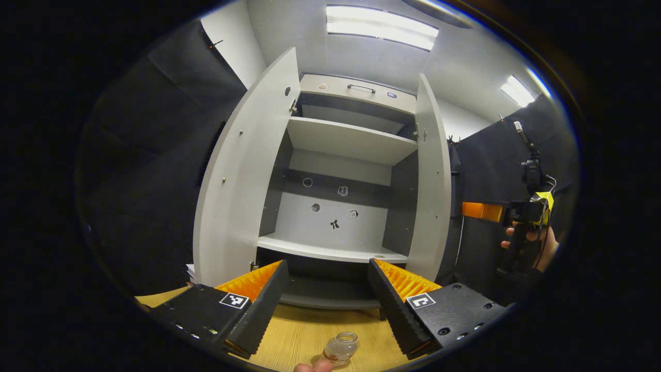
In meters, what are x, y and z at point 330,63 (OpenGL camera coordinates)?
(0.008, 1.341, -1.131)

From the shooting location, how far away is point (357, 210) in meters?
0.713

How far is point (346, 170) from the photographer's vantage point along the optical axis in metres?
0.735

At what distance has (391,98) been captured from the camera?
1.794 ft

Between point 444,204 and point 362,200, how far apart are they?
44.0cm

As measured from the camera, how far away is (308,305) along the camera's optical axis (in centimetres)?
40.1

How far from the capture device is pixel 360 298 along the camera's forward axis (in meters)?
0.476

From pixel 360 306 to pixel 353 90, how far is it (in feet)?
2.981

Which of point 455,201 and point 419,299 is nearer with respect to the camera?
point 419,299

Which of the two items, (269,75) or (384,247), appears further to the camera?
(384,247)

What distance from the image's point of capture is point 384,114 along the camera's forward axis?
590 mm

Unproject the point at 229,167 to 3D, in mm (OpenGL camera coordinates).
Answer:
(-166, 41, -236)

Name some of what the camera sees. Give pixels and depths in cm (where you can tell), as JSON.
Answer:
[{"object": "cabinet", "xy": [338, 206], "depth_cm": 70.8}, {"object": "bottle", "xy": [341, 346]}, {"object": "wooden table", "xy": [299, 336]}]

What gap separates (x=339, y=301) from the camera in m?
0.448

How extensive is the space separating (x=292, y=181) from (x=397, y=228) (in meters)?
0.491

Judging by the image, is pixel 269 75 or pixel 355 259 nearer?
pixel 269 75

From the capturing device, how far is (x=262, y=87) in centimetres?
25.1

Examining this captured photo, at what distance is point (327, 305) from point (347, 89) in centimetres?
89.6
